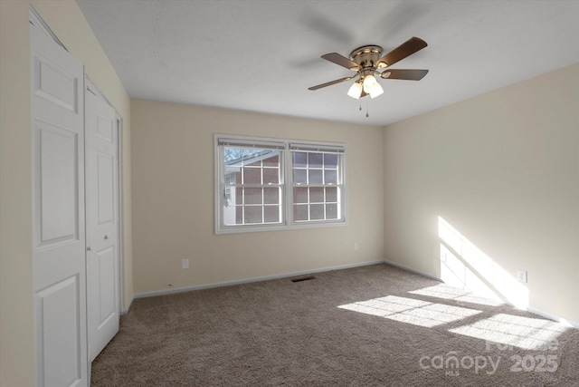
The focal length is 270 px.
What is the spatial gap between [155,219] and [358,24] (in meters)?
3.20

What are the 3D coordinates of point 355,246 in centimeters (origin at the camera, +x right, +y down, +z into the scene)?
(119, 94, 486)

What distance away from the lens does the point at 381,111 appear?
13.5 ft

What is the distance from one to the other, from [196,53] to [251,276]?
3009mm

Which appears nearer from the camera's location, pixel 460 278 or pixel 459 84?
pixel 459 84

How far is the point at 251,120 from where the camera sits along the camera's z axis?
410cm

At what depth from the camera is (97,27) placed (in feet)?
6.52

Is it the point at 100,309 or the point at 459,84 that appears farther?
the point at 459,84

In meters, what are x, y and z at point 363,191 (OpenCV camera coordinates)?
(1.35, -0.03, 4.94)

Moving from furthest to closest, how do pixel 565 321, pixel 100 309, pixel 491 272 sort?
pixel 491 272 → pixel 565 321 → pixel 100 309

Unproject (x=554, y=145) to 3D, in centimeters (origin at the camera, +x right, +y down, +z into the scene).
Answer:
(270, -49, 276)

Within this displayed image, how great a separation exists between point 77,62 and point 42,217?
0.98 meters

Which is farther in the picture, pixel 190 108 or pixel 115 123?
pixel 190 108

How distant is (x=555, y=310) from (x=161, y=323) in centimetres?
406

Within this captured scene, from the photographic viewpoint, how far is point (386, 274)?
438 centimetres

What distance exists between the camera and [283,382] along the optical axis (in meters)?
1.90

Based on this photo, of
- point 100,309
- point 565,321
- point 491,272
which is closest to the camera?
point 100,309

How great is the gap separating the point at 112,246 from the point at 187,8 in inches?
85.5

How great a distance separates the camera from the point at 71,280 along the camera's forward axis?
1580 millimetres

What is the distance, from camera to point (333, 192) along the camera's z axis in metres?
4.84

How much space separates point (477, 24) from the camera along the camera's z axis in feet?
6.48

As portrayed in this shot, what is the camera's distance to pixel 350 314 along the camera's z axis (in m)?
2.97

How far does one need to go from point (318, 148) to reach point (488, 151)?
2348 millimetres
